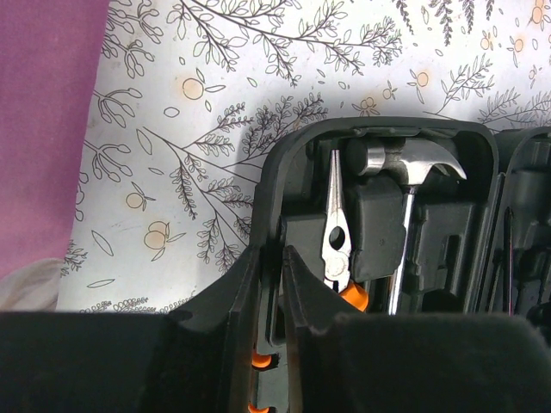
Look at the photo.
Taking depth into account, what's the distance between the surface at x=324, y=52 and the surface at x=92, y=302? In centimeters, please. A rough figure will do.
Just about 16 cm.
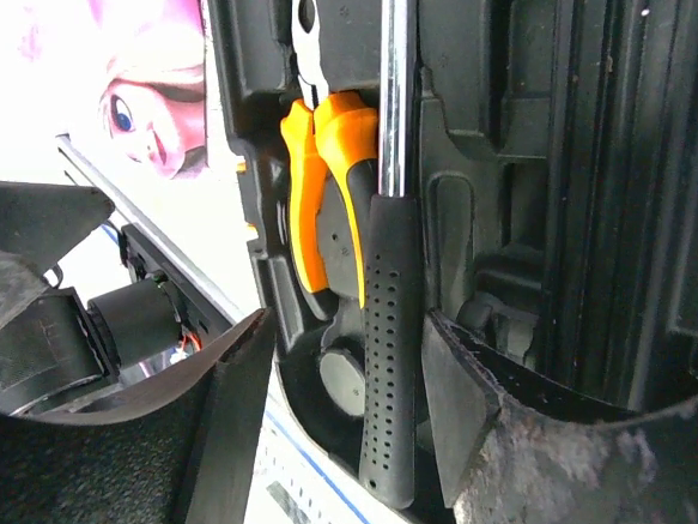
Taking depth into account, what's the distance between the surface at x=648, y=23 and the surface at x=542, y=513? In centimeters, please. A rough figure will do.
Just about 8 cm.
